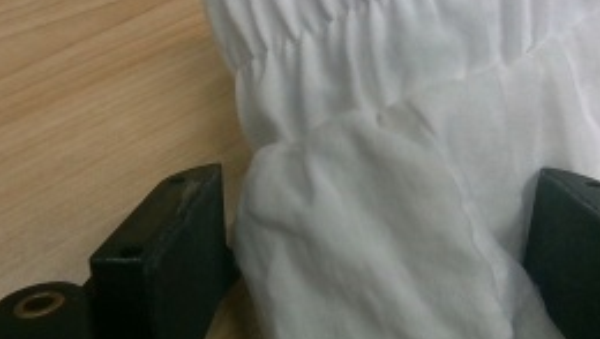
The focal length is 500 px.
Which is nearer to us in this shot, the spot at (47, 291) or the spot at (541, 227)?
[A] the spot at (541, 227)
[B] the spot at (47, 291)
[B] the spot at (47, 291)

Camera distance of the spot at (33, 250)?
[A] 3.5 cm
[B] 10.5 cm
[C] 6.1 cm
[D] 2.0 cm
[B] 10.5 cm

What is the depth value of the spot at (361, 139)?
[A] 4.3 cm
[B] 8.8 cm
[B] 8.8 cm

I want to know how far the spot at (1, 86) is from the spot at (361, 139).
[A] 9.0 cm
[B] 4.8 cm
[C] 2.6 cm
[A] 9.0 cm

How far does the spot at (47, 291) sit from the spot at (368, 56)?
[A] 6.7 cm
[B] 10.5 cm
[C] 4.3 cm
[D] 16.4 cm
[A] 6.7 cm

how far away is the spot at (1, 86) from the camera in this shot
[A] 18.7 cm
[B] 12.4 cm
[B] 12.4 cm

